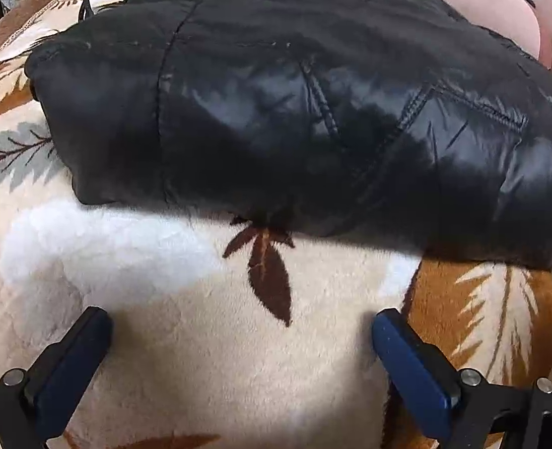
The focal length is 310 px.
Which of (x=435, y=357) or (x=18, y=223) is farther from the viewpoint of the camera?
(x=18, y=223)

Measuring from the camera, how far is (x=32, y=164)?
136mm

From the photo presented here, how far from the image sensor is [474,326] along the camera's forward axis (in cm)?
11.7

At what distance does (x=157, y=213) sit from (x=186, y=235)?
0.057 feet

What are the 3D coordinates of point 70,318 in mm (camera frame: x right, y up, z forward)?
(-78, -37, 96)

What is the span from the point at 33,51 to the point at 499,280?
26.3 centimetres

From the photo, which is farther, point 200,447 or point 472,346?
point 472,346

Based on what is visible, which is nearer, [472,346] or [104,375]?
[104,375]

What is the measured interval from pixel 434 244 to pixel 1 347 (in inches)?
7.54

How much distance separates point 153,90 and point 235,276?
0.07m

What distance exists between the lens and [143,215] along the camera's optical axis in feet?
0.41

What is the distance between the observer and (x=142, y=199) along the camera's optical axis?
0.12 m

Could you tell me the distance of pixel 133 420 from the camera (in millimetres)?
82

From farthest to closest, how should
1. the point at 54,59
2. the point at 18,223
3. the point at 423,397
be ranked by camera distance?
the point at 18,223, the point at 54,59, the point at 423,397

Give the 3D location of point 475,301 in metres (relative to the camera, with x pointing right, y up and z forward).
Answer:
(0.098, -0.037, 0.125)

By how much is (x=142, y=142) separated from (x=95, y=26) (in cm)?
7.5

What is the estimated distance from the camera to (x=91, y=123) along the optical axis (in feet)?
0.30

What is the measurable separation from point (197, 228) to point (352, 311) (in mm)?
72

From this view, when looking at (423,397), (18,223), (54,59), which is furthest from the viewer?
(18,223)

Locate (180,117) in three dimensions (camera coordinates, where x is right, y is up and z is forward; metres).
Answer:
(-0.030, 0.034, 0.092)

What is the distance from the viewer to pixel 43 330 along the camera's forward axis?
90 mm

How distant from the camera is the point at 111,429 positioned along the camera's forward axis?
0.258ft

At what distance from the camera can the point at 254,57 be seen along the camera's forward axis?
9.4 cm
